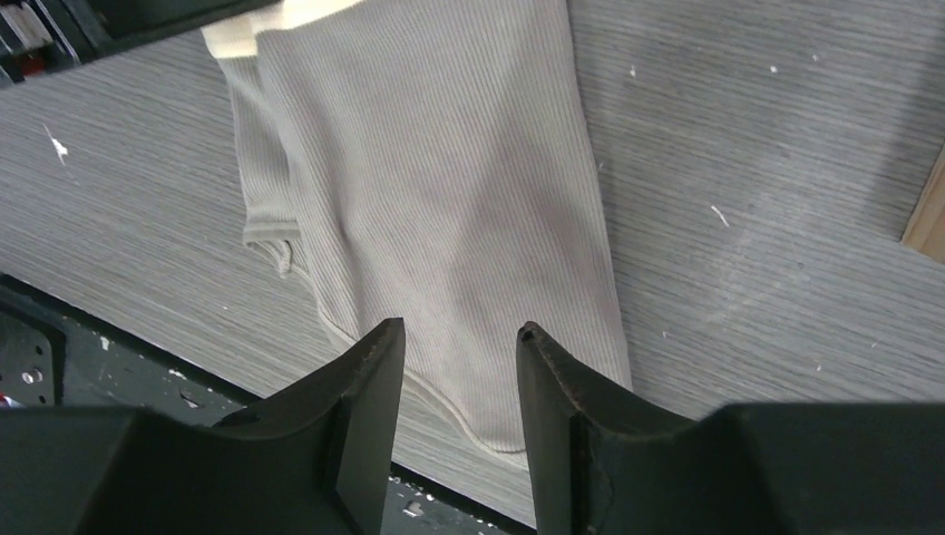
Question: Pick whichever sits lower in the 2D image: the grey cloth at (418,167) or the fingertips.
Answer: the fingertips

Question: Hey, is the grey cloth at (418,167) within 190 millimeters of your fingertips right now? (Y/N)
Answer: Y

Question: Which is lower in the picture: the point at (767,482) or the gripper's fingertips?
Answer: the point at (767,482)

